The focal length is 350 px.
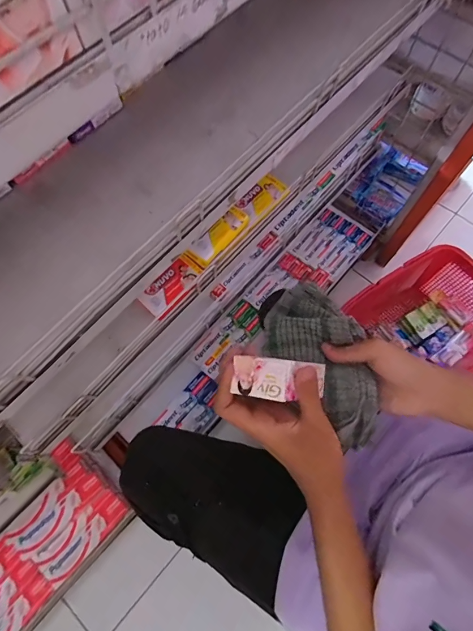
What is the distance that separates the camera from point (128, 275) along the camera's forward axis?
14.35 inches

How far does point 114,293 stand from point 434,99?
2.532ft

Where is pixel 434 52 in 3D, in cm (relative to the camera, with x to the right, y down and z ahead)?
(36.1, -47.9, 63.5)

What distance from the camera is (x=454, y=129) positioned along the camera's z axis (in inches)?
29.80

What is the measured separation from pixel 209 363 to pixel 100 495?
0.376 meters

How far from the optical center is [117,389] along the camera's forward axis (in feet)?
1.920

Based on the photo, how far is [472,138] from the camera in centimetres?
67.1

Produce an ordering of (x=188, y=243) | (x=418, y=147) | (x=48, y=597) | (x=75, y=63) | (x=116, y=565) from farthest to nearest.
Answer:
(x=116, y=565) → (x=418, y=147) → (x=48, y=597) → (x=188, y=243) → (x=75, y=63)

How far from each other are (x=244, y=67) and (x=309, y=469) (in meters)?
0.665

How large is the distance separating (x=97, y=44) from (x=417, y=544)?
0.433 meters

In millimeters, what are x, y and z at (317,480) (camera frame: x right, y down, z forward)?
(72, 147, 310)

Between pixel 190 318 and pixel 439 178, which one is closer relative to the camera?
pixel 190 318

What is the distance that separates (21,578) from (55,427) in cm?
55.2

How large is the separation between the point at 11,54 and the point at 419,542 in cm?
43.9

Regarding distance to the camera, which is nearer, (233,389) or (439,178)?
(233,389)

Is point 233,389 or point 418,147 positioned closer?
point 233,389

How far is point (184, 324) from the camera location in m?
0.626

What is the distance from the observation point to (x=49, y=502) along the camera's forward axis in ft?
2.427

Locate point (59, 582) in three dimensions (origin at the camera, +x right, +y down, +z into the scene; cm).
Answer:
(-36.5, 55.0, 71.8)

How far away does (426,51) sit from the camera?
25.31 inches

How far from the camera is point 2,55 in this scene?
16.0 cm

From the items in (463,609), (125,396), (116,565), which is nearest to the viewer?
(463,609)

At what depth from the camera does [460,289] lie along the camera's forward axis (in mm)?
953
